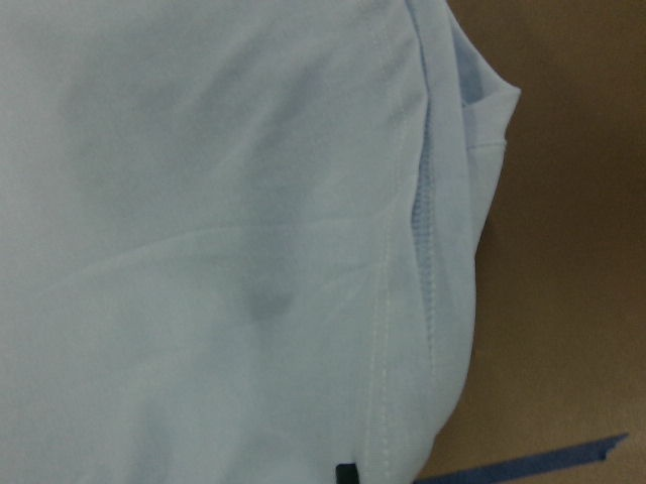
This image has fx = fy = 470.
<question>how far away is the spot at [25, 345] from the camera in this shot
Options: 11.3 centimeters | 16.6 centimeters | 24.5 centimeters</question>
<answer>24.5 centimeters</answer>
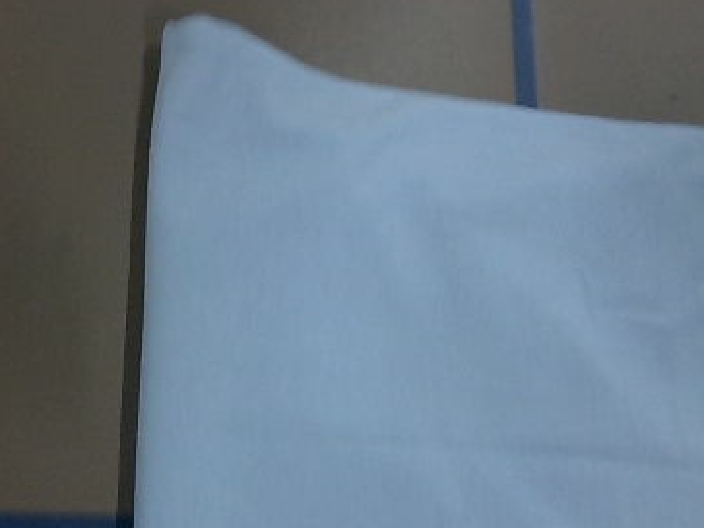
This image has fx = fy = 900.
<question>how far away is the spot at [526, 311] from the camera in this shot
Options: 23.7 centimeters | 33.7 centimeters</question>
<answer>33.7 centimeters</answer>
